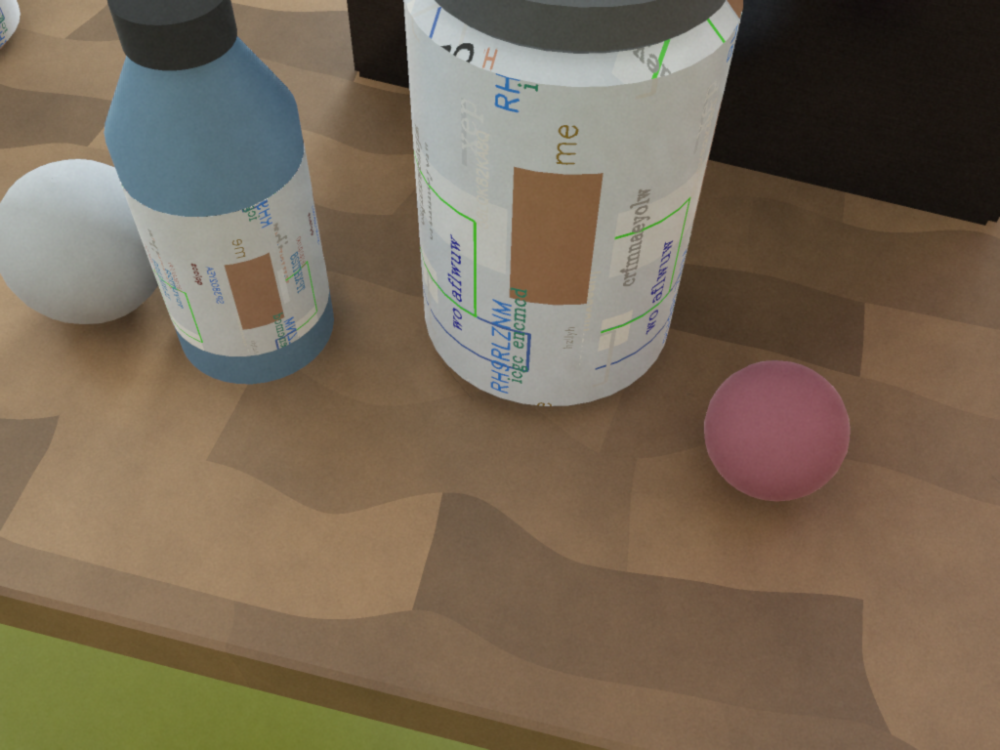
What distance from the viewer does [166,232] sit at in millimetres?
282

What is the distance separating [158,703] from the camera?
1010 millimetres

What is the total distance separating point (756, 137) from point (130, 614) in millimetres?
289

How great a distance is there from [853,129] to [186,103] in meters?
0.250

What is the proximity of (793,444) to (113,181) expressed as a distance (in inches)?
9.05

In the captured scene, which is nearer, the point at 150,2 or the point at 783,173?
the point at 150,2

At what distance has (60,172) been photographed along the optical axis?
318mm

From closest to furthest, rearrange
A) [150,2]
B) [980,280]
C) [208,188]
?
1. [150,2]
2. [208,188]
3. [980,280]

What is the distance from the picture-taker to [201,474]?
313mm

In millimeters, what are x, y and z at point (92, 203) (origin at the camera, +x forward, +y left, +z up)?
(314, 130, 55)

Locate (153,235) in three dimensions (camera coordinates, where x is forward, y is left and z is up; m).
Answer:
(0.287, 0.101, 0.041)

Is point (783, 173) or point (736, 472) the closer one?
point (736, 472)

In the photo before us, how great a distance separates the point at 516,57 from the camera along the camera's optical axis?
8.96 inches

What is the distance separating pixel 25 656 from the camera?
103.9cm

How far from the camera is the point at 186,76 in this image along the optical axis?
255 millimetres

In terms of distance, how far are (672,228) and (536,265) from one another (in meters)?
0.041

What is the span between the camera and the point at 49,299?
0.319 meters

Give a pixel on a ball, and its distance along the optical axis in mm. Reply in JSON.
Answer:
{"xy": [776, 431], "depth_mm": 280}
